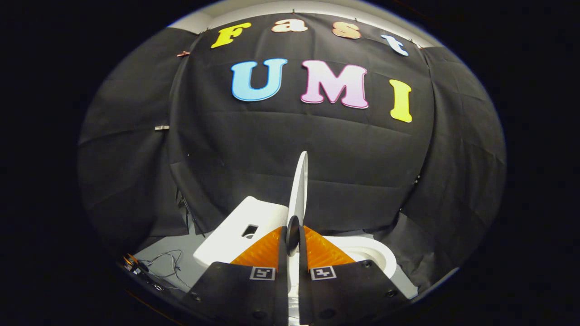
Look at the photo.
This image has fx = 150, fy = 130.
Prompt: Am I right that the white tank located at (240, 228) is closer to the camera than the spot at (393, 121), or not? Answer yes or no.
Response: Yes

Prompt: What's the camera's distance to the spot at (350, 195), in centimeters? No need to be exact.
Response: Roughly 89 cm

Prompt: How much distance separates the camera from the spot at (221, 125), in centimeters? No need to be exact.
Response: Roughly 79 cm

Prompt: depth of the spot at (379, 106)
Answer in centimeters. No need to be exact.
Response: Roughly 67 cm

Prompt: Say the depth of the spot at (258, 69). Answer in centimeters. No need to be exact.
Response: Roughly 66 cm

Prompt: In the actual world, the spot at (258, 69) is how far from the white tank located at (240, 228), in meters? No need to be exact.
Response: Roughly 0.92 m

